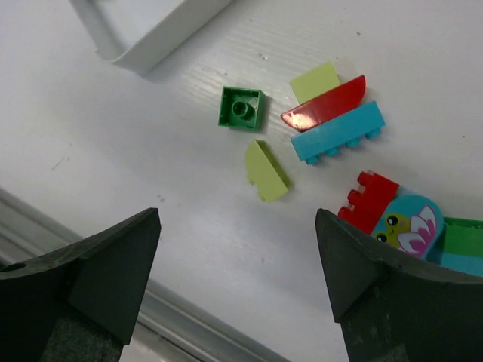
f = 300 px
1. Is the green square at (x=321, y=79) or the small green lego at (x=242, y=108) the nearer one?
The green square
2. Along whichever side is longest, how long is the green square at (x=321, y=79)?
3.2 cm
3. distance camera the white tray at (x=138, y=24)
27.4 cm
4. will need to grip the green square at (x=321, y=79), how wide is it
1.8 cm
